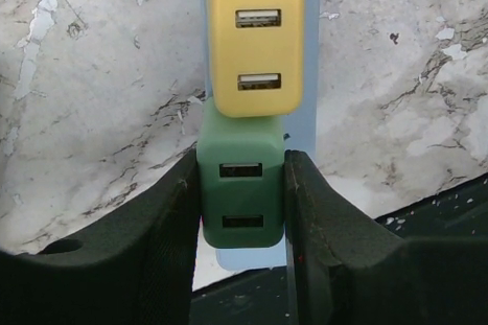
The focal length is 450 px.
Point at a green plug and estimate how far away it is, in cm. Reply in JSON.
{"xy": [238, 142], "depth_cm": 12.4}
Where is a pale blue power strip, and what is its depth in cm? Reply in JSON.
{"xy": [245, 259], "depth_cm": 19.6}
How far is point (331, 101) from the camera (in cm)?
21.4
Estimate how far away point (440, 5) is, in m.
0.206
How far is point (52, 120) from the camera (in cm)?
19.8
